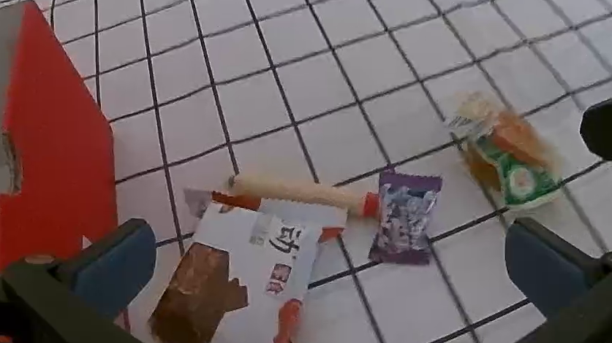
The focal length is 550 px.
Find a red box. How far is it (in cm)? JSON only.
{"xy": [60, 133], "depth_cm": 22.6}
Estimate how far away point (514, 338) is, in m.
0.21
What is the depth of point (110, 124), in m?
0.31
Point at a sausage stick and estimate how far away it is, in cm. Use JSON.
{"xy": [301, 191], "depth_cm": 26.1}
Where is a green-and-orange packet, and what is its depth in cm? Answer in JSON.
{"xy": [506, 162], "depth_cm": 23.3}
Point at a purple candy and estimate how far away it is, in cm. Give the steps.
Position in the image: (403, 217)
Opposite edges: (400, 264), (411, 174)
Span in pixels = √((411 − 400)² + (264 − 174)²) = 91 px
Physical span ≈ 4.2 cm
Depth = focal length × physical span / span in pixels = 550 × 4.2 / 91 = 25.4 cm
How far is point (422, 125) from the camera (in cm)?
29.2
